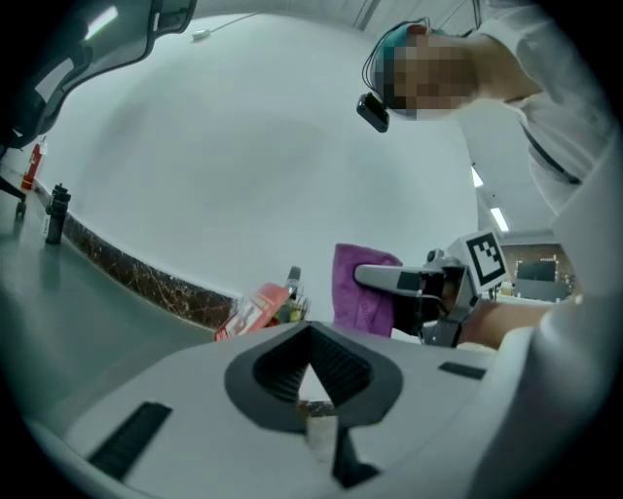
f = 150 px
The estimated depth of the cloth at <358, 287> from the camera is 17 cm.
By my estimate, point <240, 213> is 31 cm from the camera.
Out of point <181, 304> and point <389, 150>, the one further from the camera is point <389, 150>.
The picture puts point <380, 344> at a depth of 7 cm.
